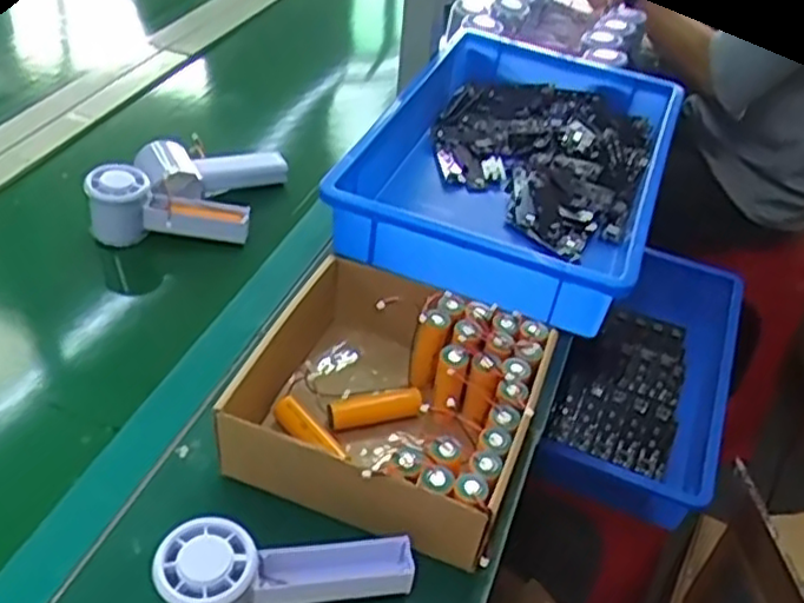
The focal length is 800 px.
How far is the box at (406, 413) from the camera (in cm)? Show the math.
Edge pixels: (229, 384), (509, 483)
Physical span ≈ 21.6 cm
Span in pixels = √((509 - 229)² + (483 - 384)²) = 297 px
Depth = focal length · physical span / span in pixels = 800 · 21.6 / 297 = 58.2 cm
